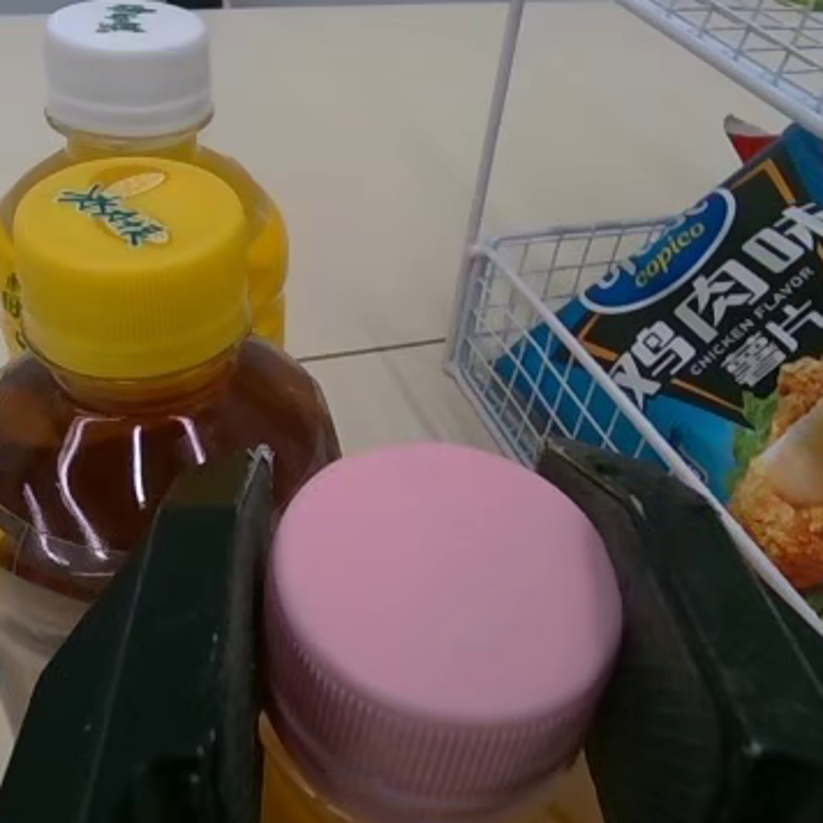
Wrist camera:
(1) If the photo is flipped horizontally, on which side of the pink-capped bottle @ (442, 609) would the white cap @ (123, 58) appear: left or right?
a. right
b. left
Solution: a. right
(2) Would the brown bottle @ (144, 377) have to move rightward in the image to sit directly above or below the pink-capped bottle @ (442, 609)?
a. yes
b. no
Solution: a. yes
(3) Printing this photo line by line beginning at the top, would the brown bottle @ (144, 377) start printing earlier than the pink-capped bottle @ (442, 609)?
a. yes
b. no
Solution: a. yes
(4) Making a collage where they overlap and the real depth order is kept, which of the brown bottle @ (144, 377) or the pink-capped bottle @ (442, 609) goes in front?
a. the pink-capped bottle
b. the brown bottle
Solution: a. the pink-capped bottle
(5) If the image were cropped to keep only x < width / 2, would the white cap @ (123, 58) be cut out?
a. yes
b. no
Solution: b. no
